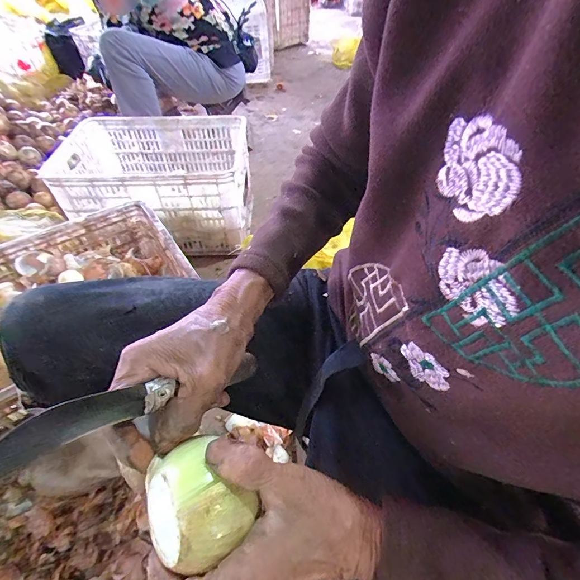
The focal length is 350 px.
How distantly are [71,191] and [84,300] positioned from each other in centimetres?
76.5

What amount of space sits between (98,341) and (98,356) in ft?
0.06

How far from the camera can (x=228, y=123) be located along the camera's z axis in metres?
1.09

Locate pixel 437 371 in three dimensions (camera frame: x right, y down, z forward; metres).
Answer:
(0.088, 0.049, 0.208)

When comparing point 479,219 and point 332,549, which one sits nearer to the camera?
point 479,219

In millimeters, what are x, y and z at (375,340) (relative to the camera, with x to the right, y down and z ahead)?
(60, 35, 243)

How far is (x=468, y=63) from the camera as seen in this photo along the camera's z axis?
0.15m

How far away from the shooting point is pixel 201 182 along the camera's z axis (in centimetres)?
87.8

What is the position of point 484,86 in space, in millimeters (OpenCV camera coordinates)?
(82, -86, 147)

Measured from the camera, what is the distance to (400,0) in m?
0.17

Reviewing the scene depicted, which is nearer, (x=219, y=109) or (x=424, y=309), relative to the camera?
(x=424, y=309)

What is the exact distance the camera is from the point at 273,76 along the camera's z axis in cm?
188.9

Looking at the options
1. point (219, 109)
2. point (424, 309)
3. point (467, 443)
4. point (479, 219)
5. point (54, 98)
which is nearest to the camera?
point (479, 219)

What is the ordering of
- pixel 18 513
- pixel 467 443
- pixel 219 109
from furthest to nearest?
1. pixel 219 109
2. pixel 18 513
3. pixel 467 443

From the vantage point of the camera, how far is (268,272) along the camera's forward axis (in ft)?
0.92

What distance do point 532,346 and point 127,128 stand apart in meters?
1.30

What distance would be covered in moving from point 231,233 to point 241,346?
2.788ft

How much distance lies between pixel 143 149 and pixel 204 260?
1.575ft

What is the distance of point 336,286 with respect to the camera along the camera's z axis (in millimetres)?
410

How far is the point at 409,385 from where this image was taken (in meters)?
0.24

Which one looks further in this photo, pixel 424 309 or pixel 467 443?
pixel 467 443

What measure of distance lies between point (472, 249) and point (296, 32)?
8.937 ft

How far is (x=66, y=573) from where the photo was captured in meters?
0.57
